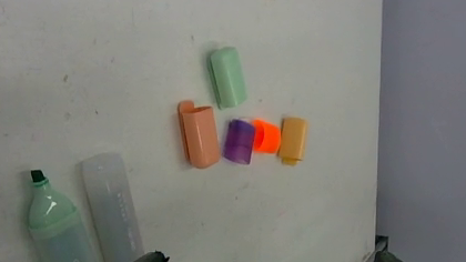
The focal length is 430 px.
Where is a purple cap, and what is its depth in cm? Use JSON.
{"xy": [241, 132], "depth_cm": 33.7}
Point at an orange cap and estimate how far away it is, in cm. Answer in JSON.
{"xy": [267, 135], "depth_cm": 37.1}
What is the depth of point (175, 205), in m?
0.295
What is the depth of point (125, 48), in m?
0.245
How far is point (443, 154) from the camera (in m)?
0.729
